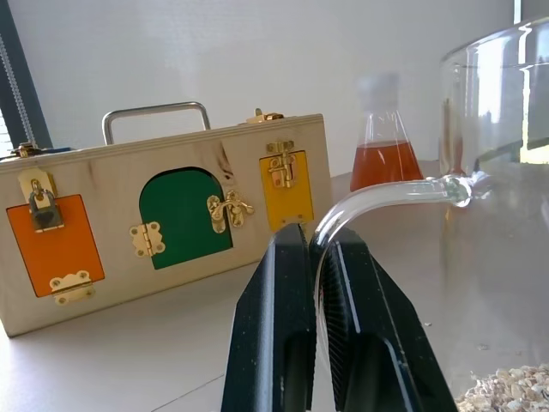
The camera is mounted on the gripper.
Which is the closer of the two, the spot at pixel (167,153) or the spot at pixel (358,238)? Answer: spot at pixel (358,238)
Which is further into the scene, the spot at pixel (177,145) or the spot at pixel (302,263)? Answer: spot at pixel (177,145)
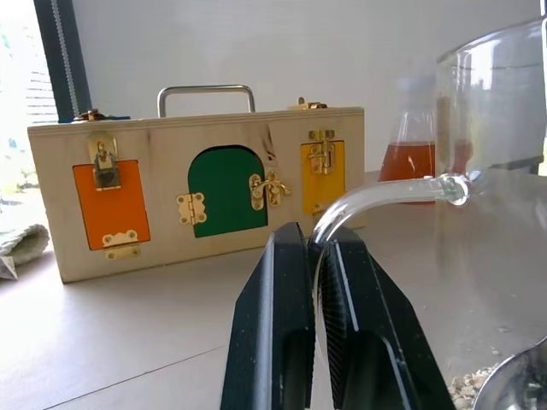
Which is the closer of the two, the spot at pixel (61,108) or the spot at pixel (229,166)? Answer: spot at pixel (229,166)
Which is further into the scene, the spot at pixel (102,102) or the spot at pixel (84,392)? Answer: spot at pixel (102,102)
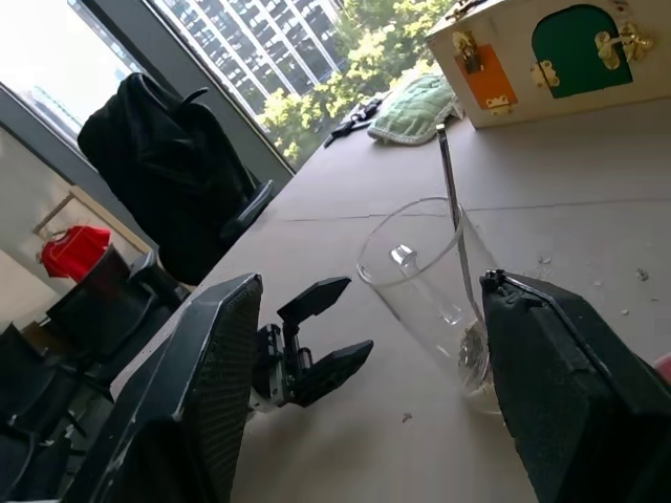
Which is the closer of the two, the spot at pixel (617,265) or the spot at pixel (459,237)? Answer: spot at pixel (459,237)
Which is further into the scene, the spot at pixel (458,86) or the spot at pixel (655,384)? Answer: spot at pixel (458,86)
